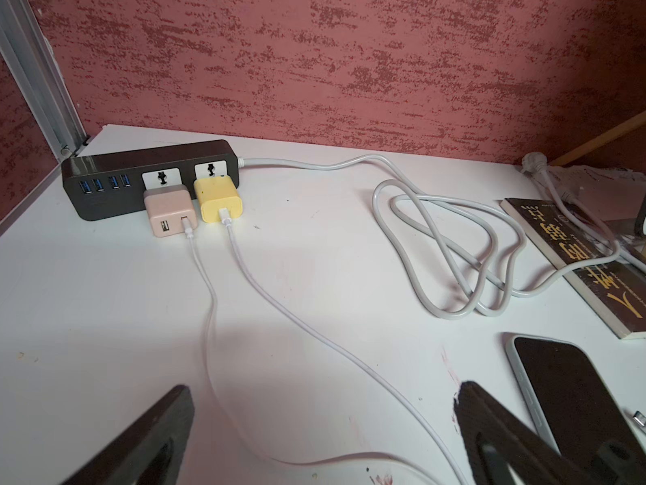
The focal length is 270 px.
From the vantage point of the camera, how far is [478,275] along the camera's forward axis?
30.5 centimetres

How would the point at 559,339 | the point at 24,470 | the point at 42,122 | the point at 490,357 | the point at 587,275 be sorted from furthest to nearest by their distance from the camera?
the point at 42,122 → the point at 587,275 → the point at 559,339 → the point at 490,357 → the point at 24,470

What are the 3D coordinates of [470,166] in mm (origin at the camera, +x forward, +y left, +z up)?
(497, -270, 129)

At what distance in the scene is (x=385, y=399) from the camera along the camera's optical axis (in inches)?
7.99

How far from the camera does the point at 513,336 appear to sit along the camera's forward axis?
0.26 meters

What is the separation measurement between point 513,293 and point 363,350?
0.612ft

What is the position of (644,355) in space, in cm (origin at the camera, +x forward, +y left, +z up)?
(26.8, -31.9, -10.5)

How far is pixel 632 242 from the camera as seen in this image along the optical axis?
384mm

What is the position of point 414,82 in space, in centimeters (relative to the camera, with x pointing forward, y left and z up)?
(41.2, -13.9, 22.7)

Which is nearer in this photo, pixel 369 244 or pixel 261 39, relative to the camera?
pixel 369 244

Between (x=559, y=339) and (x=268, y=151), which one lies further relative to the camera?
(x=268, y=151)

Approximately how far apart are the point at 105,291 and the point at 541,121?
2.180 ft

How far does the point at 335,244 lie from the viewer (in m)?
0.31

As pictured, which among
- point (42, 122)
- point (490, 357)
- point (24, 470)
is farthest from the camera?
point (42, 122)

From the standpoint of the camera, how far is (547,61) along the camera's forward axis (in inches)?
16.25

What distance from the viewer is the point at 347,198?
1.207ft

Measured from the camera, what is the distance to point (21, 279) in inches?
8.72

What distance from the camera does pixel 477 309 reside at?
26.5 cm

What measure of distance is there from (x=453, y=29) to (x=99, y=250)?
0.49 metres

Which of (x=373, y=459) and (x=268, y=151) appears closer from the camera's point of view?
(x=373, y=459)

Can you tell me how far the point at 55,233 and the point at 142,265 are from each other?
93 mm

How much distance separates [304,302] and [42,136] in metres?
0.42

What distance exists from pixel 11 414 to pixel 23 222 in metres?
0.18
